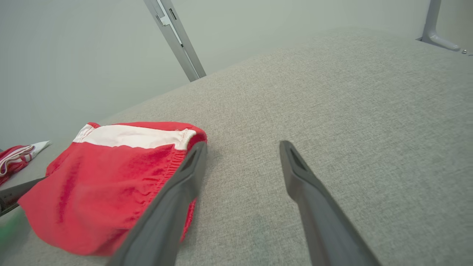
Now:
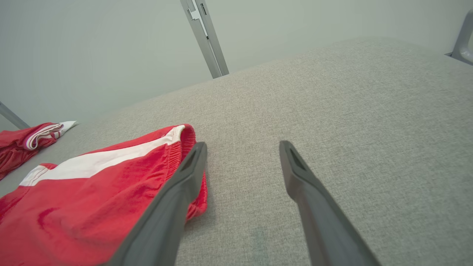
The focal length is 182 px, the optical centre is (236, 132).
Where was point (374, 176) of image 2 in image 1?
[342, 167]
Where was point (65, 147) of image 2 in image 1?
[35, 170]
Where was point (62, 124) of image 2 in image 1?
[33, 145]
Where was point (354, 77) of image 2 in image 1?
[322, 68]
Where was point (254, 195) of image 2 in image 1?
[221, 201]
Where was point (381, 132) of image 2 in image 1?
[348, 120]
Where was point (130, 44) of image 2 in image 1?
[102, 56]
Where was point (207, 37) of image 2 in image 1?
[181, 44]
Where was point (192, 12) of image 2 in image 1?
[161, 18]
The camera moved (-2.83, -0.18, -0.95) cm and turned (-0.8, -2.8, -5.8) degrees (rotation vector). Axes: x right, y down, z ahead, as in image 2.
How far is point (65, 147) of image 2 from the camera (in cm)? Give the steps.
In image 1: (35, 170)
Lens distortion: too large to triangulate
Estimated depth ≈ 38.7 cm
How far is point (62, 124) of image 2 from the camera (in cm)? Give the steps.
In image 1: (33, 145)
Lens distortion: too large to triangulate
Estimated depth ≈ 48.1 cm
